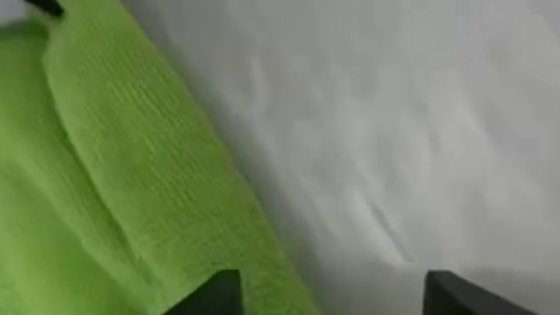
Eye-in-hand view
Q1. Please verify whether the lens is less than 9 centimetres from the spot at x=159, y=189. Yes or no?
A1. No.

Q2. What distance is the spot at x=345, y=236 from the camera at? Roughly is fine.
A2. Approximately 13 centimetres.

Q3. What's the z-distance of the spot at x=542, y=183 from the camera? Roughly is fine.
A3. It's about 11 centimetres away.

